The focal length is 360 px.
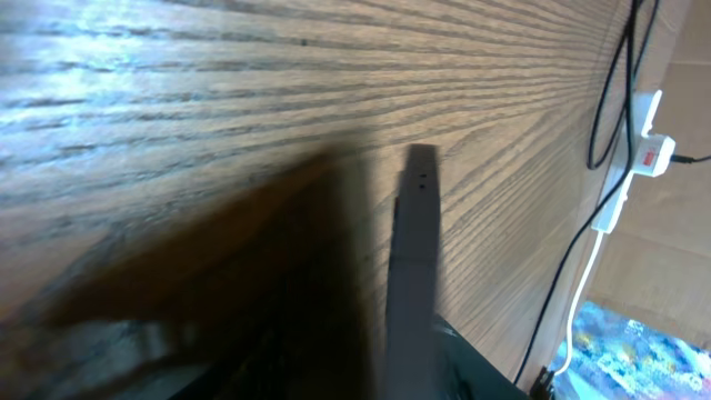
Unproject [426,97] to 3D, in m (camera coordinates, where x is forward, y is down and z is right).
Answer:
(0.119, -0.034, 0.023)

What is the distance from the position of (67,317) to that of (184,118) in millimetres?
39

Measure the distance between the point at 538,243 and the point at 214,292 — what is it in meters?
0.295

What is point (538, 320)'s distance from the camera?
0.429 metres

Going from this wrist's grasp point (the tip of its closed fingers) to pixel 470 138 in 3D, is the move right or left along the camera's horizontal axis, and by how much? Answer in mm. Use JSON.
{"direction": "right", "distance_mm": 49}

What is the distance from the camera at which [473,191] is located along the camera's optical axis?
17.0 centimetres

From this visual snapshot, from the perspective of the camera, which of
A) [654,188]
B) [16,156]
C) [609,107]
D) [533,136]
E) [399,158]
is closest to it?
[16,156]

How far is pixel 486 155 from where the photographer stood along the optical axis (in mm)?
169

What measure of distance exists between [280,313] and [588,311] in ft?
3.752

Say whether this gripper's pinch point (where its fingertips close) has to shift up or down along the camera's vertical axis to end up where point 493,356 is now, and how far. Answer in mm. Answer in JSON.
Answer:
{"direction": "down", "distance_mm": 101}

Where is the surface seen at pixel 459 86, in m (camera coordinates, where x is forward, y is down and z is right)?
(0.132, -0.042, 0.038)

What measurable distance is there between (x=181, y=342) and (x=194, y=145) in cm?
4.3

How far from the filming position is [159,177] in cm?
6.4

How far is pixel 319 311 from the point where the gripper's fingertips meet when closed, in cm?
1.8

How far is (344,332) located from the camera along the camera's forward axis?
124mm

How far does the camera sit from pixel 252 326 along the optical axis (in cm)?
9.2

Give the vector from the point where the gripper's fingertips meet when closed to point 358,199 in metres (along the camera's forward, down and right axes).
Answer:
(0.013, -0.034, 0.001)

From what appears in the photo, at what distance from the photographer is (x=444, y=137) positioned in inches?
5.35

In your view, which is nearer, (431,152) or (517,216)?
(431,152)

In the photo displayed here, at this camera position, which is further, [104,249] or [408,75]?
[408,75]

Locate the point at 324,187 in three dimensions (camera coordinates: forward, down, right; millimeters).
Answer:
(96, -4, -8)

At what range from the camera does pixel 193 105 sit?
0.214 feet

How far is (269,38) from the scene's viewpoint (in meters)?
0.073

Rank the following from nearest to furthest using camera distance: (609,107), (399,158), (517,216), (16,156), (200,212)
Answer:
(16,156), (200,212), (399,158), (517,216), (609,107)

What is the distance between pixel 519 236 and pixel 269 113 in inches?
8.89

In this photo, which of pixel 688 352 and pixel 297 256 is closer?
pixel 297 256

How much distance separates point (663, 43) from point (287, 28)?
0.722 m
